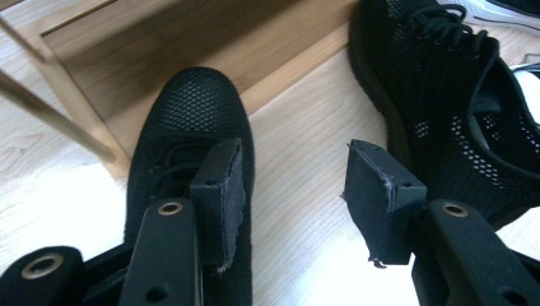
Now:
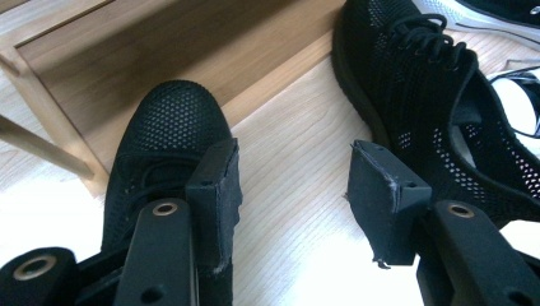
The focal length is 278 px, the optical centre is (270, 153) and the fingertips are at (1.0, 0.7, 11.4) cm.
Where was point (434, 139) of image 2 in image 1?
[453, 127]
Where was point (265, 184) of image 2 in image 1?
[281, 171]
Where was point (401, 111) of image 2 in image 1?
[419, 101]
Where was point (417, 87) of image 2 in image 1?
[436, 76]
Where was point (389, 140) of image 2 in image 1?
[405, 130]
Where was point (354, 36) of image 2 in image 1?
[372, 27]
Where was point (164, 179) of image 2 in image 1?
[188, 160]
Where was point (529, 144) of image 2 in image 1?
out of view
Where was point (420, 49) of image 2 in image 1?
[440, 38]
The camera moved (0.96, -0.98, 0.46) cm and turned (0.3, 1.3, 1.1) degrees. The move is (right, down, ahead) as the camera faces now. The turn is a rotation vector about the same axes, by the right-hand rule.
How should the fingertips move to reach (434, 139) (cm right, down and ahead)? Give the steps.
Match in image 1: (453, 127)
Lens distortion: small
Corrected for the turn = (453, 127) rotated by (-0.3, -1.3, -1.1) degrees = (443, 125)
Shift in y = 125 - 139 = -14 px
Pixels from centre = 125 - 153 = -28 px
Depth = (focal length × move down - pixels from centre × move ahead) / shift = (278 × (-0.98) - (-28) × 0.46) / (-14) = (-272.44 - (-12.88)) / (-14) = -259.56 / (-14) = 18.5 cm
Right of the camera ≈ 11.1 cm
Down from the camera ≈ -0.9 cm
Offset = (right, down, depth) - fingertips = (11.1, -0.9, 18.5) - (1.0, 0.7, 11.4) = (10.1, -1.6, 7.1) cm
Between the fingers? no
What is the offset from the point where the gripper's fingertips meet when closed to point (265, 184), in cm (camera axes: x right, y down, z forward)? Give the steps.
Match in image 1: (281, 171)
Lens distortion: small, but the point shifts too little to triangulate reliably
Depth by eye ≈ 25.6 cm
Right of the camera = (x - centre x) × depth / focal length = (265 - 270) × 25.6 / 278 = -0.5 cm
Down from the camera = (y - centre y) × depth / focal length = (184 - 153) × 25.6 / 278 = 2.9 cm
Offset = (right, down, depth) - fingertips = (-0.5, 2.9, 25.6) - (1.0, 0.7, 11.4) = (-1.5, 2.2, 14.2) cm
Between the fingers? no
